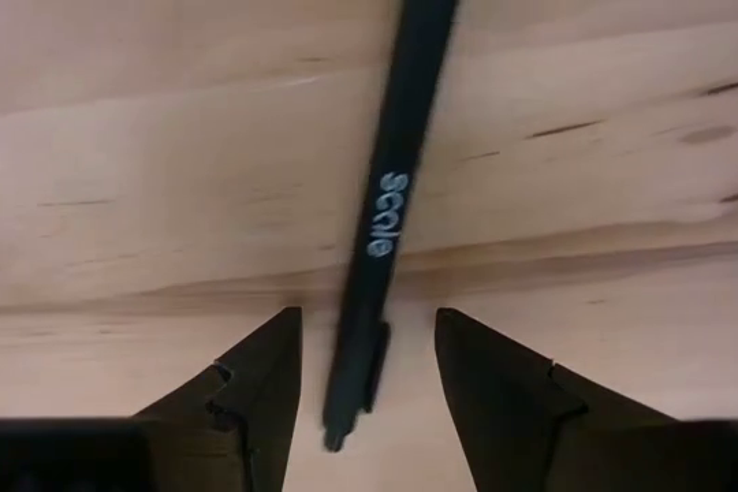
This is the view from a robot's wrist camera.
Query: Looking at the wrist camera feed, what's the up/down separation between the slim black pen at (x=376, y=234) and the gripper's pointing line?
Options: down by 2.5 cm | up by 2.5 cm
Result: up by 2.5 cm
